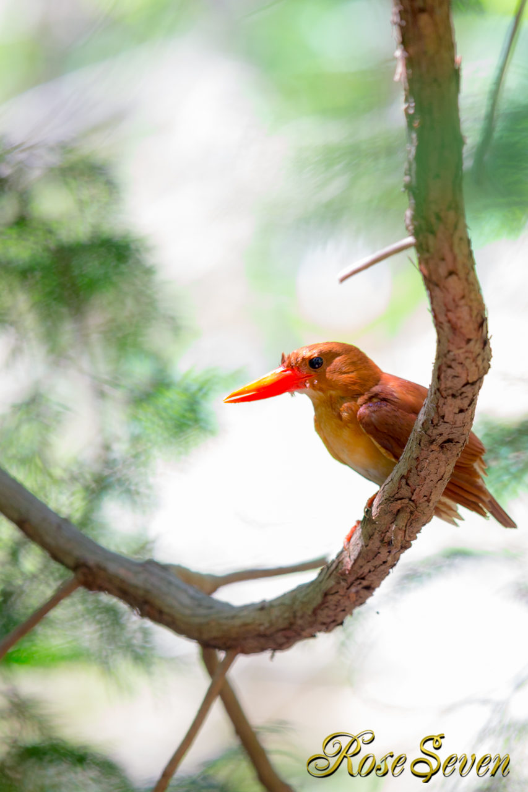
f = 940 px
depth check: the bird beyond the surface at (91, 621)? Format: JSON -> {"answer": false}
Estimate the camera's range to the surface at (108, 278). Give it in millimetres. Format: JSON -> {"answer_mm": 748}
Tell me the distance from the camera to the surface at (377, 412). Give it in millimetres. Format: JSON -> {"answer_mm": 548}
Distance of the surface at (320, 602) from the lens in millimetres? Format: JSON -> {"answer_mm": 548}
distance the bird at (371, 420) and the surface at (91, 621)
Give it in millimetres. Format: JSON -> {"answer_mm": 326}
